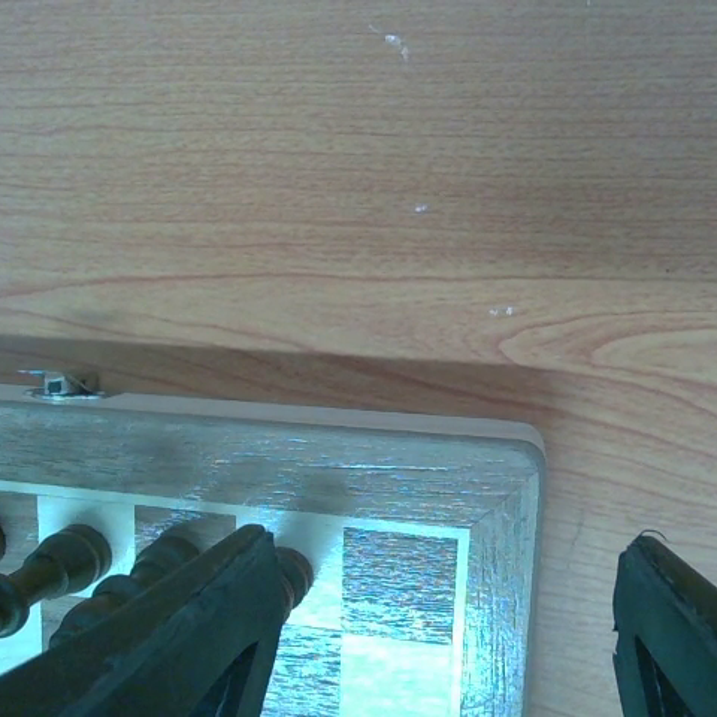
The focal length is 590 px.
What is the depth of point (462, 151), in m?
0.17
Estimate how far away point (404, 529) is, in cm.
15.4
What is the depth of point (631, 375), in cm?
16.7
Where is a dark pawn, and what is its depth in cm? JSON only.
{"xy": [168, 551], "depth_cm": 15.6}
